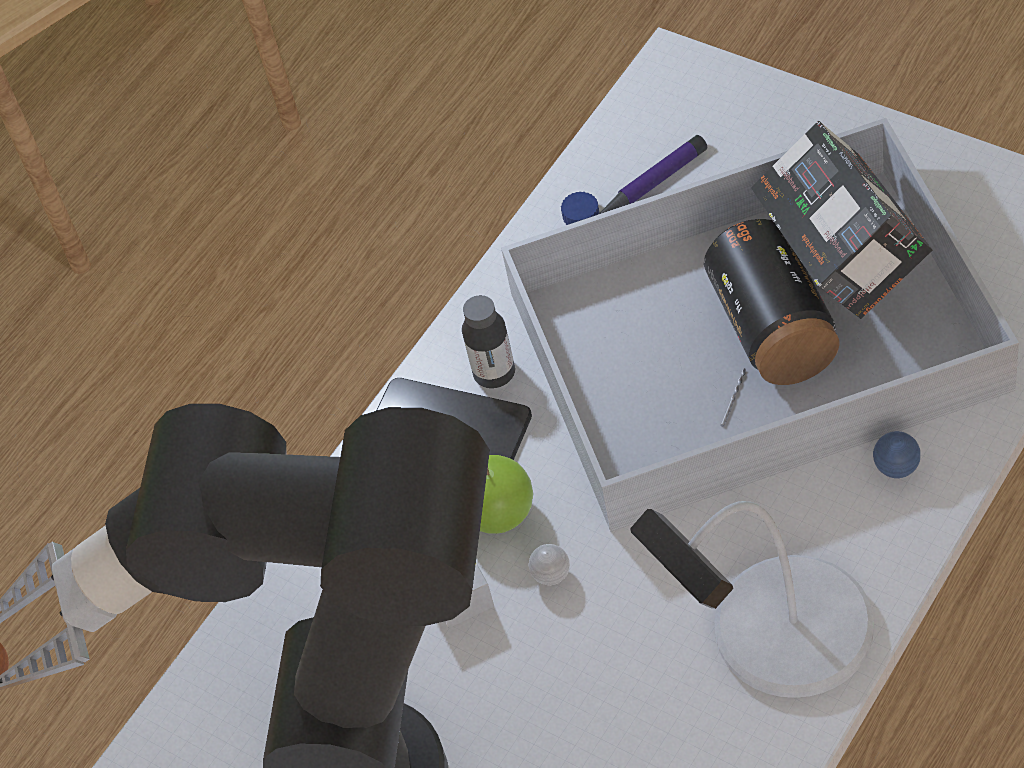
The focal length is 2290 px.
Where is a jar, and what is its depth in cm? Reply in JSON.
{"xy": [771, 302], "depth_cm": 211.0}
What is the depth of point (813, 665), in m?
1.964
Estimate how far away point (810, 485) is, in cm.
209.2
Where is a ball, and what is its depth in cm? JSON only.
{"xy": [896, 454], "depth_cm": 205.2}
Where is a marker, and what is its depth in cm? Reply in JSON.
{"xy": [658, 173], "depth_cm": 231.5}
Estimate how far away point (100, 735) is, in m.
2.830
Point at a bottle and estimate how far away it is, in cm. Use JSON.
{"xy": [487, 343], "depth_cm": 215.0}
